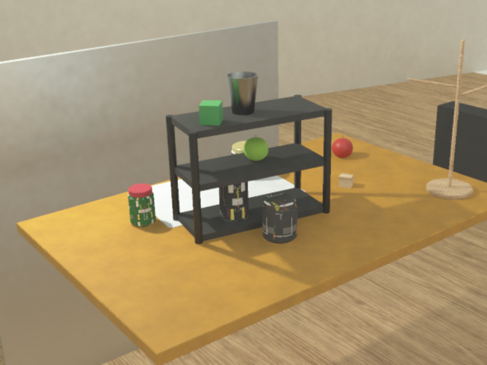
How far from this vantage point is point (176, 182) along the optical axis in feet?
5.81

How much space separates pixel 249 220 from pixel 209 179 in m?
0.17

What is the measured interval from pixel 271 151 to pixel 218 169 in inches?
7.08

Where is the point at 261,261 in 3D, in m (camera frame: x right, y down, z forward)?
(0.041, 0.180, 1.602)

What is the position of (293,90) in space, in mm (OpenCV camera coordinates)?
(417, -774, 5858)

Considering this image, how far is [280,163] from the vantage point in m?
1.76

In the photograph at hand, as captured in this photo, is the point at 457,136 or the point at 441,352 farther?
the point at 457,136

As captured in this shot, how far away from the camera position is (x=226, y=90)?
2.54 metres

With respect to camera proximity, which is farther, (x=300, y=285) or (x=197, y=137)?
(x=197, y=137)

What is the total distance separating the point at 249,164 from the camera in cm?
175.9

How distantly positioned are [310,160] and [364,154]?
20.30 inches

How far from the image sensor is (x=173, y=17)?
17.213ft

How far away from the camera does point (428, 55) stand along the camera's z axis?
20.600 feet

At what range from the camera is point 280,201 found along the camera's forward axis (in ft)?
5.45

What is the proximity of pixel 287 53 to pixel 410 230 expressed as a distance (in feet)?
13.66

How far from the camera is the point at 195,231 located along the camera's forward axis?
167.4 cm

